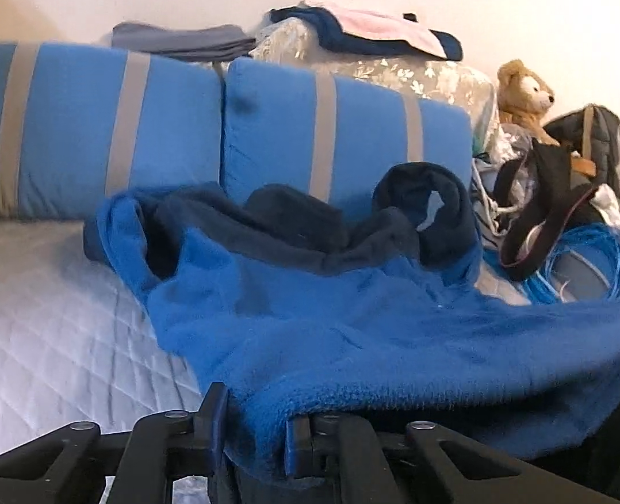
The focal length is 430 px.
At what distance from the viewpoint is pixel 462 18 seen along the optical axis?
1205 millimetres

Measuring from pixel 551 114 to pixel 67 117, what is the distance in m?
1.68

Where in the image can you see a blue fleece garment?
(367, 328)

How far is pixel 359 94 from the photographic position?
879 millimetres

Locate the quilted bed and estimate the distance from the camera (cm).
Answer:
(33, 328), 40.7 cm

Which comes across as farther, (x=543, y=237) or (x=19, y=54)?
(x=543, y=237)

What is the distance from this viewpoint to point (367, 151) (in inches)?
34.66

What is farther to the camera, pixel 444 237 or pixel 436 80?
pixel 436 80

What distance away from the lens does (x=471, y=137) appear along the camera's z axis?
0.99 m

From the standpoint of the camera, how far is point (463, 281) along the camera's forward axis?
2.453ft

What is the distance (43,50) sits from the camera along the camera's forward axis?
1.947 feet

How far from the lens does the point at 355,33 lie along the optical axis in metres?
0.88

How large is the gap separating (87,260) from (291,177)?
42.4 centimetres

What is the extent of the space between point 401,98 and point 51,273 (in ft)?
2.65

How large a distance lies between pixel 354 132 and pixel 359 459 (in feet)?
2.78

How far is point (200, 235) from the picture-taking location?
54.4 cm

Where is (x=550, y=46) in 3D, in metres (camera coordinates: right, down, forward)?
(0.981, -0.836, 1.347)

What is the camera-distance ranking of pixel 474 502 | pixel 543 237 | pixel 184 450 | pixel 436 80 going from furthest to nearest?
pixel 436 80 → pixel 543 237 → pixel 184 450 → pixel 474 502

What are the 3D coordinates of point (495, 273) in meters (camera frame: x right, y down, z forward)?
(0.431, 0.040, 0.911)
